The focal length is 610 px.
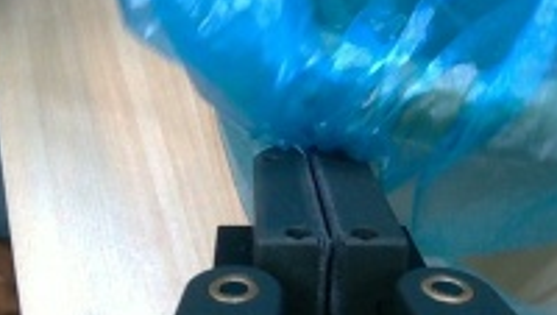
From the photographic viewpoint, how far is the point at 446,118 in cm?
10.1

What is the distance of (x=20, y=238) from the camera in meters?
0.308

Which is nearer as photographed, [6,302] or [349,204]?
[349,204]

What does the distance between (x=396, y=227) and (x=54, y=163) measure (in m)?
0.283

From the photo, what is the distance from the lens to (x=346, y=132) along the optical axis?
108 millimetres

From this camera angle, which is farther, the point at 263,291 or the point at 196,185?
the point at 196,185

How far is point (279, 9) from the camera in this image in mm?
102

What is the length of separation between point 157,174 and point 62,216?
0.178 ft

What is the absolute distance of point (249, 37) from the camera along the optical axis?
0.337 feet

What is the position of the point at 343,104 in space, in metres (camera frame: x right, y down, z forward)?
(0.011, -0.009, 0.102)

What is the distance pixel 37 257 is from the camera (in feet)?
0.987

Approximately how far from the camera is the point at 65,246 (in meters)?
0.302

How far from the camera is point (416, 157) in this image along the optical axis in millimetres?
113

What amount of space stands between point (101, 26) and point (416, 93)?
31.7 cm

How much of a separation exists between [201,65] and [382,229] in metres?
0.048

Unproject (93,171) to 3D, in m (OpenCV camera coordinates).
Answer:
(-0.101, 0.008, 0.323)

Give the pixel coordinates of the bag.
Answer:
[516,12]

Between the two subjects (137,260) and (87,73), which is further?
(87,73)
